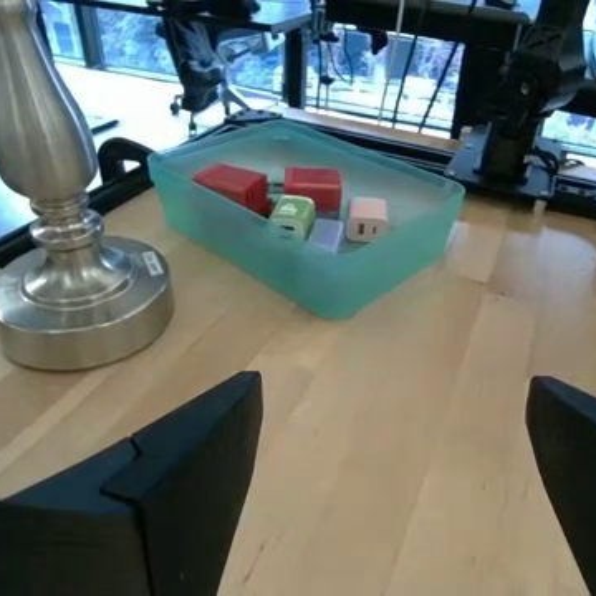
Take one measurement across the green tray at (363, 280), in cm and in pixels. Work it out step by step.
Actual size ≈ 27.9 cm
Opposite edges: (152, 159), (429, 264)
Apparent size = √((429 − 152)² + (264 − 159)²) = 296 px
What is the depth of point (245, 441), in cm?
9.4
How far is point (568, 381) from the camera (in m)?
0.393
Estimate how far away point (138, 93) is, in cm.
354.3
